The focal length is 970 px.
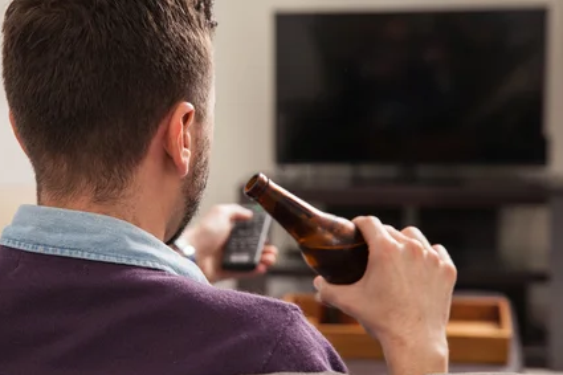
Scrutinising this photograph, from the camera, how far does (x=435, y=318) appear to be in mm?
1105

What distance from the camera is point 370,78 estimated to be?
3.73 m

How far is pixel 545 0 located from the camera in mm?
3912

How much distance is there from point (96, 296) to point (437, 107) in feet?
9.78

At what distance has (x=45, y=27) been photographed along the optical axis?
970 mm

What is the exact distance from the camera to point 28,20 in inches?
38.3

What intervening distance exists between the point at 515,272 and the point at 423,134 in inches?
24.9

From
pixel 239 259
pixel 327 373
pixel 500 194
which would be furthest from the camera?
pixel 500 194

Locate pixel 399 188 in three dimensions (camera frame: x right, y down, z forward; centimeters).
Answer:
(43, 1, 358)

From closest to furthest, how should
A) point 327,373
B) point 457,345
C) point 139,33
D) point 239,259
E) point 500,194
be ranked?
point 327,373 < point 139,33 < point 239,259 < point 457,345 < point 500,194

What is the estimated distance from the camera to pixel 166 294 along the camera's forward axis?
854 millimetres

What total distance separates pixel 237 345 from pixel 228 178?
330 centimetres

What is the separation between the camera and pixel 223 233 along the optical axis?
170cm

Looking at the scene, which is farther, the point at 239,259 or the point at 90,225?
the point at 239,259

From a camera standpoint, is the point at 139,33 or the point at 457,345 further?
the point at 457,345

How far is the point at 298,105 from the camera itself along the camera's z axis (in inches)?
149

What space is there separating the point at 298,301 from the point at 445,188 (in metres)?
1.23

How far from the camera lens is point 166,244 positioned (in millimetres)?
1032

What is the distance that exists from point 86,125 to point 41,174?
0.25 feet

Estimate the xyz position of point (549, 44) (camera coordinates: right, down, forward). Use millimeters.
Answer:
(1044, -559, 3843)

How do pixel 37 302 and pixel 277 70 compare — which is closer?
pixel 37 302

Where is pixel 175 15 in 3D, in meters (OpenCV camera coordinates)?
(-0.11, -0.18, 1.00)

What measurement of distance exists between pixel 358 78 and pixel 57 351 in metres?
2.98
